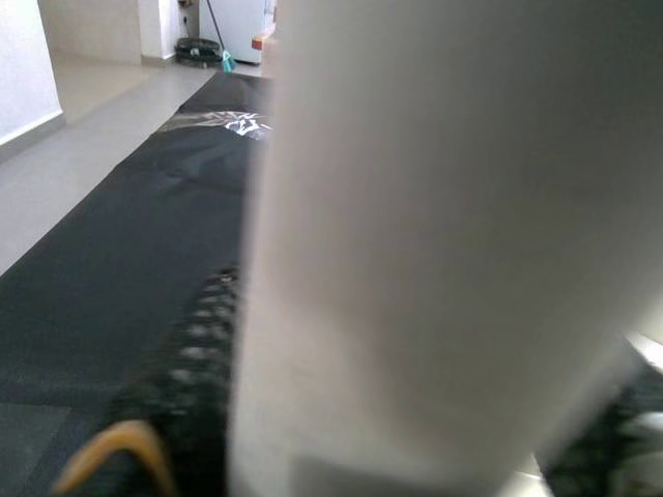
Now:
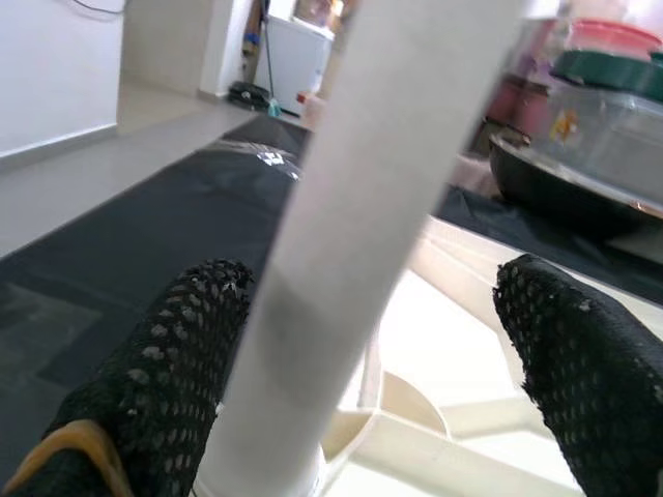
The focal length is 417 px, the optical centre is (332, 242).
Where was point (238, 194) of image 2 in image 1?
[215, 182]
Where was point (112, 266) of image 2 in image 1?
[70, 331]
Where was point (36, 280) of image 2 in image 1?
out of view
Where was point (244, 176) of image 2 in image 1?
[217, 156]
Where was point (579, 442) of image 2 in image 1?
on the gripper
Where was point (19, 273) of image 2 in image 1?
out of view
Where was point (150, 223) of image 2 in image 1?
[111, 250]
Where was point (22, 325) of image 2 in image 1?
out of view
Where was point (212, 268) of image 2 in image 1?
on the gripper
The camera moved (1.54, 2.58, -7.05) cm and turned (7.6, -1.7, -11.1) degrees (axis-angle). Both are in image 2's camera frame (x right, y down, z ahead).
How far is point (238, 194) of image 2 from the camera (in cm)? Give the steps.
Match in image 1: (215, 182)
Lens distortion: small
Corrected for the turn = (215, 182) rotated by (-7.6, 1.7, 11.1) degrees = (238, 218)
Parallax in y = 218 − 194 = 24 px
Pixels from centre = 218 − 242 = -24 px
Depth = (focal length × move down − pixels from centre × move ahead) / parallax = (417 × 2.58 − (-24) × (-7.05)) / 24 = (1075.86 − 169.2) / 24 = 906.66 / 24 = 37.8 cm
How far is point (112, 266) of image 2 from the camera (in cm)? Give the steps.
Match in image 1: (70, 331)
Lens distortion: small
Corrected for the turn = (70, 331) rotated by (-7.6, 1.7, 11.1) degrees = (62, 336)
Parallax in y = 336 − 266 = 70 px
Pixels from centre = 336 − 242 = 94 px
Depth = (focal length × move down − pixels from centre × move ahead) / parallax = (417 × 2.58 − 94 × (-7.05)) / 70 = (1075.86 − (-662.7)) / 70 = 1738.56 / 70 = 24.8 cm
